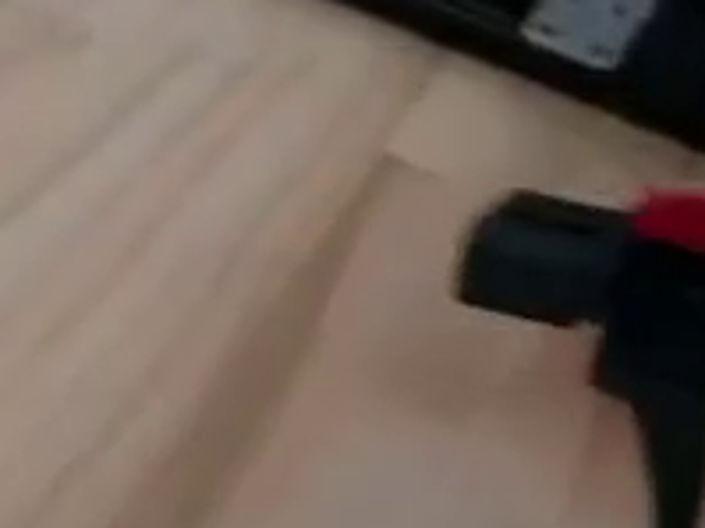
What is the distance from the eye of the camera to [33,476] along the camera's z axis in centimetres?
39.3

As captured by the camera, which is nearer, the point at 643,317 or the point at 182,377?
the point at 643,317

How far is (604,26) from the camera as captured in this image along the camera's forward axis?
2.267ft

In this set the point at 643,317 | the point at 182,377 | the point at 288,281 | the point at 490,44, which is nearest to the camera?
the point at 643,317

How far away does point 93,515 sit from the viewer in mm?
387

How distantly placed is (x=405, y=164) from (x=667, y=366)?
1.129ft

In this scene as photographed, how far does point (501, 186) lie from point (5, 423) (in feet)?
0.95

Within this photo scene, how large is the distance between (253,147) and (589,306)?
337 millimetres

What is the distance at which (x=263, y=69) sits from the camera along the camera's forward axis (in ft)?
2.04

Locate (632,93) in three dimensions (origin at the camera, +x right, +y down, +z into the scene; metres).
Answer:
(0.148, -0.089, 0.663)

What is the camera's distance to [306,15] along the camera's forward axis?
2.215ft

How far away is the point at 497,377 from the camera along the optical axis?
0.49 meters

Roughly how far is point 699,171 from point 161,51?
0.964ft

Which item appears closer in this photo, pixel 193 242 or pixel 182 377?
pixel 182 377

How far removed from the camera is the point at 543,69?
67.4 cm

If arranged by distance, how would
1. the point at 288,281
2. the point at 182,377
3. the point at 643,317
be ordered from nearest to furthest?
the point at 643,317 < the point at 182,377 < the point at 288,281

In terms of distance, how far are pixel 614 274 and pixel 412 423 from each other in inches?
8.57

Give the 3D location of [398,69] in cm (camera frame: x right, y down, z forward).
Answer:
(2.2, -10.5, 65.6)

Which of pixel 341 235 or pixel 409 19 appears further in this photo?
pixel 409 19

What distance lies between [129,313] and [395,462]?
123mm

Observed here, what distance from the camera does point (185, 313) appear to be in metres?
0.47

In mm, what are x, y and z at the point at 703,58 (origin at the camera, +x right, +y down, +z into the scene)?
(180, -105, 646)

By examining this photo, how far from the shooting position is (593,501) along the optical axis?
45.2 centimetres
